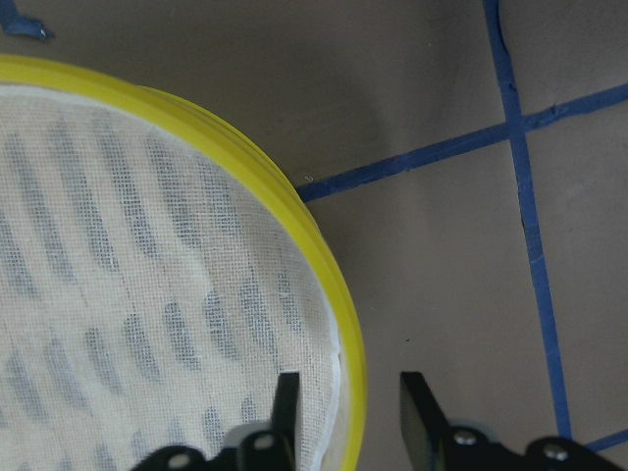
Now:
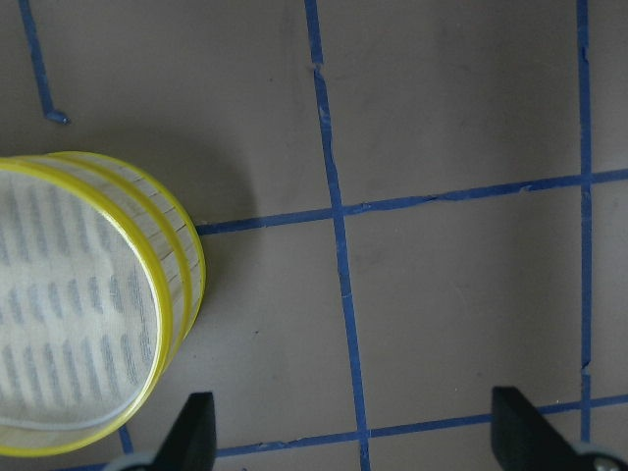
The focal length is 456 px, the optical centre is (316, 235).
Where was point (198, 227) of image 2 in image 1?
[300, 188]
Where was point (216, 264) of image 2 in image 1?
[334, 245]
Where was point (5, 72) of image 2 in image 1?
out of view
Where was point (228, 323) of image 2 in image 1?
[362, 334]
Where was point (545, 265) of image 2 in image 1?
out of view
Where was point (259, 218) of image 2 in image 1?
[395, 158]
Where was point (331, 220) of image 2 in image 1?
[506, 142]
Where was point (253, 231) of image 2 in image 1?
[388, 180]
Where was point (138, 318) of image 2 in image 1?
[271, 363]
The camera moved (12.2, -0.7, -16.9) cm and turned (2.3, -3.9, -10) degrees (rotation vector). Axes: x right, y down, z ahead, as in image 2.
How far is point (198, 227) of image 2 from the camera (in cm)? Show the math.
In image 1: (300, 188)
Lens distortion: small
Without the rotation = (300, 188) rotated by (-2.3, 3.9, 10) degrees = (338, 207)
Disparity in x = 338 − 198 = 140 px
Pixels from centre = 338 − 316 = 22 px
Depth = (focal length × move right − pixels from centre × move ahead) ÷ disparity = (456 × 12.2 − 22 × (-16.9)) ÷ 140 = (5563.2 − (-371.8)) ÷ 140 = 5935 ÷ 140 = 42.4 cm
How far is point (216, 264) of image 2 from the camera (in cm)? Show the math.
In image 1: (334, 245)
Lens distortion: small
Without the rotation = (334, 245) rotated by (-2.3, 3.9, 10) degrees = (361, 269)
Disparity in x = 361 − 216 = 145 px
Pixels from centre = 361 − 316 = 45 px
Depth = (focal length × move right − pixels from centre × move ahead) ÷ disparity = (456 × 12.2 − 45 × (-16.9)) ÷ 145 = (5563.2 − (-760.5)) ÷ 145 = 6323.7 ÷ 145 = 43.6 cm
